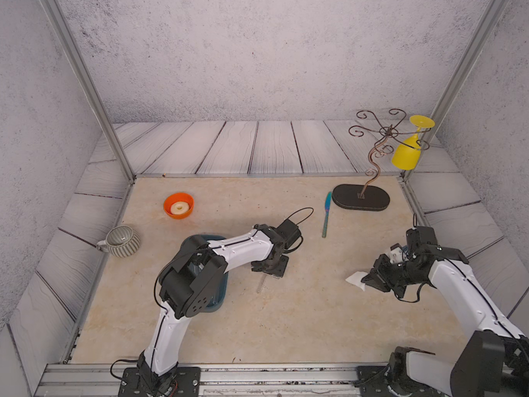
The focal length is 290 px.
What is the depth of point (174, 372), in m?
0.668
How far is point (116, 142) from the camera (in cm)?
112.1
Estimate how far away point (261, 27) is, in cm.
84.9
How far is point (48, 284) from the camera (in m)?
0.772
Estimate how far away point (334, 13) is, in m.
0.818
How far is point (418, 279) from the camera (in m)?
0.673
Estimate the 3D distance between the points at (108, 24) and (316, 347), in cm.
108.4
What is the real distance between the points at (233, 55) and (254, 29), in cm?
10.0
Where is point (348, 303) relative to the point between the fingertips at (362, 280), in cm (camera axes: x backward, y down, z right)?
-5.8, 8.4, -2.1
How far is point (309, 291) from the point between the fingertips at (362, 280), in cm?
16.6
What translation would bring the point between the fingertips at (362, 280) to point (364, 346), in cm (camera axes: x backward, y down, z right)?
1.8, 17.7, 0.1
